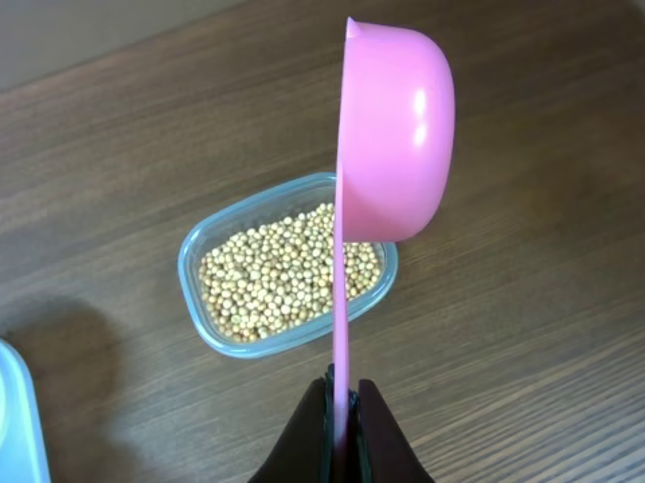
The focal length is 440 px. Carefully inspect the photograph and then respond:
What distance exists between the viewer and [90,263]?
42.5 centimetres

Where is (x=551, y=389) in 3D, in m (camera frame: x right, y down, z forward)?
(0.189, 0.123, 0.348)

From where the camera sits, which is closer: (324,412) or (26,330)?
(324,412)

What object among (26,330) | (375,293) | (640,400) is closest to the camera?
(375,293)

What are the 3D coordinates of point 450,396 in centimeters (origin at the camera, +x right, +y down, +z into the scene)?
(10.6, 12.8, 35.4)

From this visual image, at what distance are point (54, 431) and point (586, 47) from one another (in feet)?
2.117

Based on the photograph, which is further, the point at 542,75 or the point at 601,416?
the point at 542,75

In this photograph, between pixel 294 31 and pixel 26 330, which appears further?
pixel 294 31

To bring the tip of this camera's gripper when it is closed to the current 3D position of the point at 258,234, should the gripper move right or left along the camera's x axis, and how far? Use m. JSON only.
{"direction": "left", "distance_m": 0.057}

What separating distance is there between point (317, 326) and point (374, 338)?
0.269 ft

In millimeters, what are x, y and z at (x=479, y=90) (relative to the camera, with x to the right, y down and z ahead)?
(168, -162, 456)

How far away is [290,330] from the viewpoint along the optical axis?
0.315 m

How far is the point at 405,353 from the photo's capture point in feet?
1.212

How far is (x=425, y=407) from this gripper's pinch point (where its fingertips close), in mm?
289

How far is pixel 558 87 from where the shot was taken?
1.474 ft

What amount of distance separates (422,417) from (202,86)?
40.6 centimetres

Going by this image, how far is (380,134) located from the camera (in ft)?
0.352

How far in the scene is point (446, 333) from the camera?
37.2 cm

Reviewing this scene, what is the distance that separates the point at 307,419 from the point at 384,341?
1.023ft

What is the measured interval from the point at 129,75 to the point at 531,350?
50.6cm

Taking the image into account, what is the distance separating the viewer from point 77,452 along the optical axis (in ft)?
1.200

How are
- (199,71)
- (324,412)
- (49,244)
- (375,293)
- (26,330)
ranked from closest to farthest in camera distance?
1. (324,412)
2. (375,293)
3. (26,330)
4. (49,244)
5. (199,71)

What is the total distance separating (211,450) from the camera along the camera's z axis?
0.357 m

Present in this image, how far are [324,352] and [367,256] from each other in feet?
0.301

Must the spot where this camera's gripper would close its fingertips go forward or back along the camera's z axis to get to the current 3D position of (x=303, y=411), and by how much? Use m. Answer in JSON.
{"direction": "back", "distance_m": 0.018}

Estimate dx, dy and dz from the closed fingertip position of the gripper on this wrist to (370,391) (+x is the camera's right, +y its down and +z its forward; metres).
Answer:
(0.005, -0.005, -0.010)

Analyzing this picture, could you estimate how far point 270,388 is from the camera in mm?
370
